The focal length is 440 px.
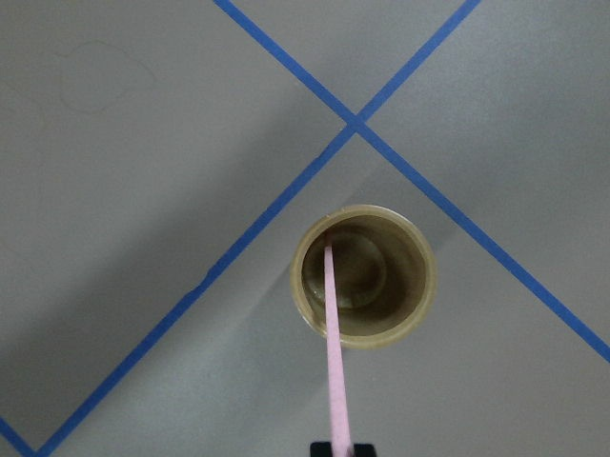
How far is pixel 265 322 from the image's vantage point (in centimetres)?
37.5

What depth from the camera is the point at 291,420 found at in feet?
1.216

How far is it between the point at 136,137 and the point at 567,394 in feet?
1.403

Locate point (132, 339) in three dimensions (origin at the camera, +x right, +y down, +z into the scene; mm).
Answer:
(-149, 96, 376)

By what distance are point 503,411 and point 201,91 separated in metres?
0.376

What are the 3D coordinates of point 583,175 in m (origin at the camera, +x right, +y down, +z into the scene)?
(0.238, -0.044, 0.377)

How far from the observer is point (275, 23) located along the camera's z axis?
0.389m

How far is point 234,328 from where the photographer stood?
37.5 cm

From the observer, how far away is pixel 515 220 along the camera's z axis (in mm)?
376

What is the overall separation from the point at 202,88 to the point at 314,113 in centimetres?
10.1

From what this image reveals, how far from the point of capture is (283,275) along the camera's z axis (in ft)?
1.237

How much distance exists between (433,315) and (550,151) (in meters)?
0.174

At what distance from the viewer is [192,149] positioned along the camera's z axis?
38.5cm

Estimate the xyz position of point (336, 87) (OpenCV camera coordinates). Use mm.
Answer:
(27, -123, 385)

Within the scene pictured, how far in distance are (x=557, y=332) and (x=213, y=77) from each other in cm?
36.7

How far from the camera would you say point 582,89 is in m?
0.381

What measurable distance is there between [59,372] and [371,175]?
1.036 ft

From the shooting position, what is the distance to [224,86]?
38.7 cm
